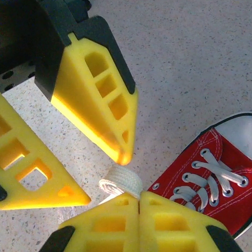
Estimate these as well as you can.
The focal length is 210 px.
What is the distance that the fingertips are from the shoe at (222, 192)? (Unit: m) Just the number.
0.123

